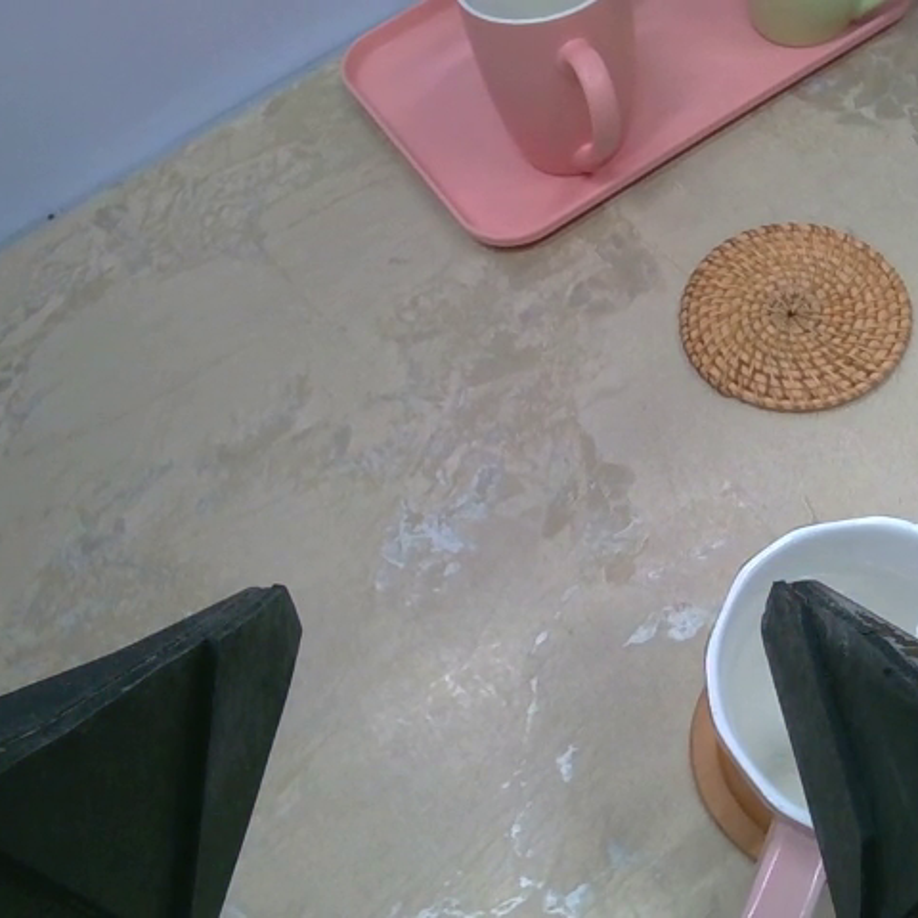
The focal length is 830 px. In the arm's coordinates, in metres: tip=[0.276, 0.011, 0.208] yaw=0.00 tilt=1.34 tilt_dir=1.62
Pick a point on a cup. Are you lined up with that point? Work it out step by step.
Cup: at (549, 46)
Going straight down, the gripper lands at: (653, 772)
Error right in the image ≈ -0.023 m
Error up in the image ≈ 0.294 m
Image right, in the arm's axes = (cos(yaw), sin(yaw)) = (cos(0.00), sin(0.00)) = (1.000, 0.000)
Image up, in the arm's axes = (-sin(yaw), cos(yaw)) = (0.000, 1.000)
Move = error right × image right + error up × image up = -0.023 × (1.000, 0.000) + 0.294 × (0.000, 1.000) = (-0.023, 0.294) m
New position = tip + move = (0.276, 0.011) + (-0.023, 0.294) = (0.253, 0.305) m
Distance to move = √((-0.023)² + 0.294²) = 0.295 m
Lined up (within 0.02 m)? 0.295 ≥ 0.02, so no
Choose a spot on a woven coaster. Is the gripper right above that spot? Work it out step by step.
Woven coaster: at (798, 310)
Going straight down, the gripper lands at: (653, 772)
Error right in the image ≈ 0.079 m
Error up in the image ≈ 0.204 m
Image right, in the arm's axes = (cos(yaw), sin(yaw)) = (cos(0.00), sin(0.00)) = (1.000, 0.000)
Image up, in the arm's axes = (-sin(yaw), cos(yaw)) = (0.000, 1.000)
Move = error right × image right + error up × image up = 0.079 × (1.000, 0.000) + 0.204 × (0.000, 1.000) = (0.079, 0.204) m
New position = tip + move = (0.276, 0.011) + (0.079, 0.204) = (0.355, 0.215) m
Distance to move = √(0.079² + 0.204²) = 0.219 m
Lined up (within 0.02 m)? 0.219 ≥ 0.02, so no
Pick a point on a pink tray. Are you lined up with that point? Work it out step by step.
Pink tray: at (714, 67)
Going straight down, the gripper lands at: (653, 772)
Error right in the image ≈ 0.053 m
Error up in the image ≈ 0.383 m
Image right, in the arm's axes = (cos(yaw), sin(yaw)) = (cos(0.00), sin(0.00)) = (1.000, 0.000)
Image up, in the arm's axes = (-sin(yaw), cos(yaw)) = (0.000, 1.000)
Move = error right × image right + error up × image up = 0.053 × (1.000, 0.000) + 0.383 × (0.000, 1.000) = (0.053, 0.383) m
New position = tip + move = (0.276, 0.011) + (0.053, 0.383) = (0.329, 0.394) m
Distance to move = √(0.053² + 0.383²) = 0.387 m
Lined up (within 0.02 m)? 0.387 ≥ 0.02, so no
